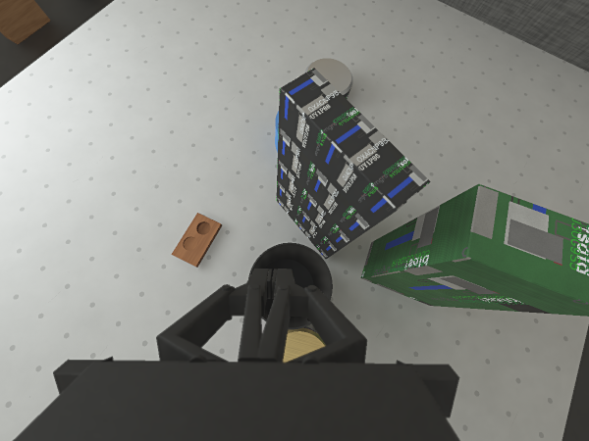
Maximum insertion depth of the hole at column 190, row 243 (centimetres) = 0.3
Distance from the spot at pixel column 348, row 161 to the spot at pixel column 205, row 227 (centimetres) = 25.7
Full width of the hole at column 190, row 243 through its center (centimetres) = 2.0
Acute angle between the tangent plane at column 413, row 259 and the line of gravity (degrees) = 0
